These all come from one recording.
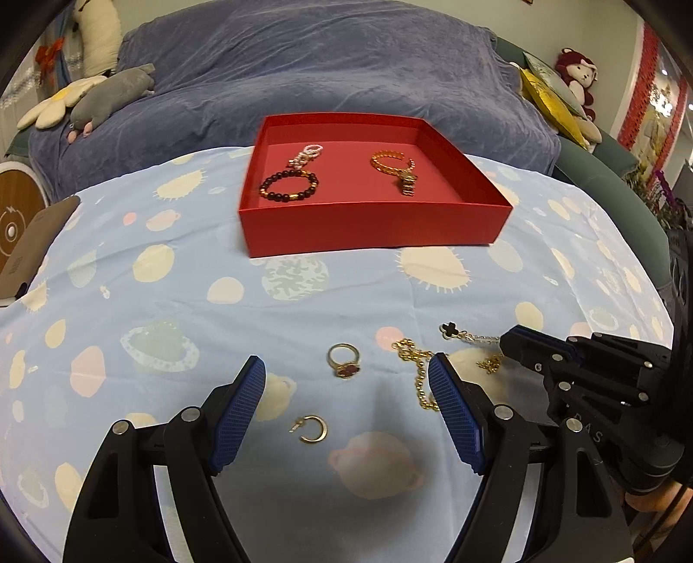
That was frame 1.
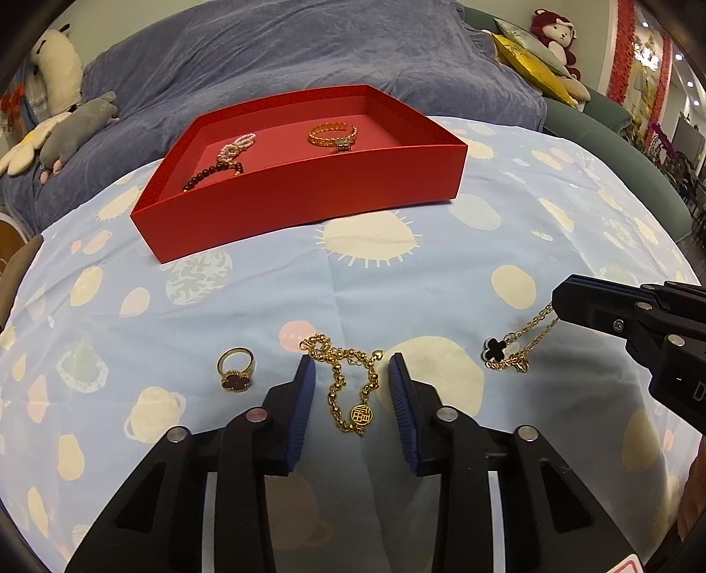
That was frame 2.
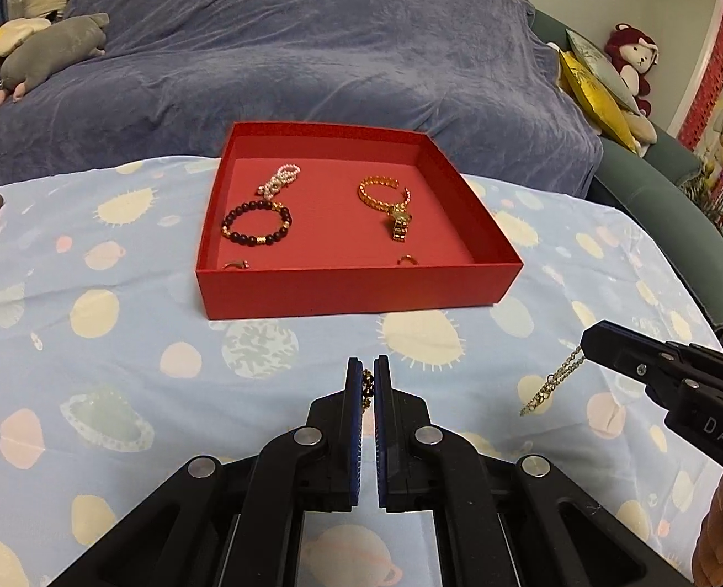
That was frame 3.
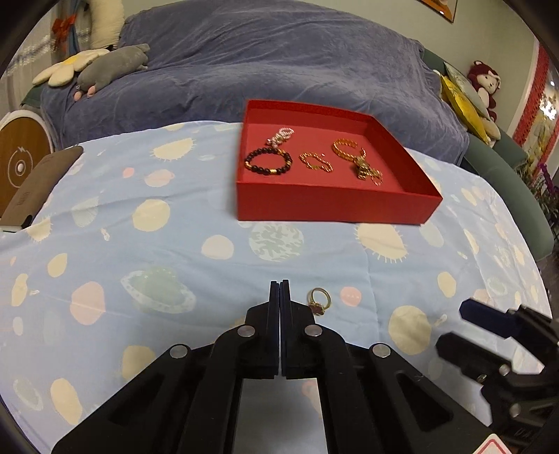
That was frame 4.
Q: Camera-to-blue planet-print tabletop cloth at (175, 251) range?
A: 17.8 centimetres.
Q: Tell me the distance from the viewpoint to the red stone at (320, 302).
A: 17.0 centimetres.
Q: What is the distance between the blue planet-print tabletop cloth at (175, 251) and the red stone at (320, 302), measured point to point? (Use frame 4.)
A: 13.4 centimetres.
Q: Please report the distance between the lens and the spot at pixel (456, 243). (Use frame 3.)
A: 33.1 centimetres.
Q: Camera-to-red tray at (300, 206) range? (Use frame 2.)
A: 17.1 centimetres.
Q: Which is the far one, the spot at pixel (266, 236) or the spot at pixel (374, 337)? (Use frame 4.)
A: The spot at pixel (266, 236).
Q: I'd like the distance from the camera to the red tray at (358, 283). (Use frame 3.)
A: 22.4 centimetres.
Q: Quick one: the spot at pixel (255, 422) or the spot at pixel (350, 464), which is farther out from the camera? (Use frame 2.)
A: The spot at pixel (350, 464).
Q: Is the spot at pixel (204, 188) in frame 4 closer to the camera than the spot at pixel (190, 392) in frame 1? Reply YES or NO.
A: NO.
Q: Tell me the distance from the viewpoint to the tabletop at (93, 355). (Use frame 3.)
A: 17.8 centimetres.
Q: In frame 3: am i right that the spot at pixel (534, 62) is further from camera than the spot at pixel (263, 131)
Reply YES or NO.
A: YES.
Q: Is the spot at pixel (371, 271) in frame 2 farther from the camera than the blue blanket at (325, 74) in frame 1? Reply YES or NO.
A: NO.
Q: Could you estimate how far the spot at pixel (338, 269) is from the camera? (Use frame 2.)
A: 16.0 centimetres.
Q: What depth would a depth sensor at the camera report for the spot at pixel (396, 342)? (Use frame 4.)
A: 15.1 centimetres.
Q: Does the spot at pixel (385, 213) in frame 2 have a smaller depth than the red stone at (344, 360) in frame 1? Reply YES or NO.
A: NO.
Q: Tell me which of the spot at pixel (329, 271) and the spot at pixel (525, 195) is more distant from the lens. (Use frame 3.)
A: The spot at pixel (525, 195).
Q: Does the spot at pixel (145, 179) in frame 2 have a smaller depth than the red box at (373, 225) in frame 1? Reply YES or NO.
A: NO.
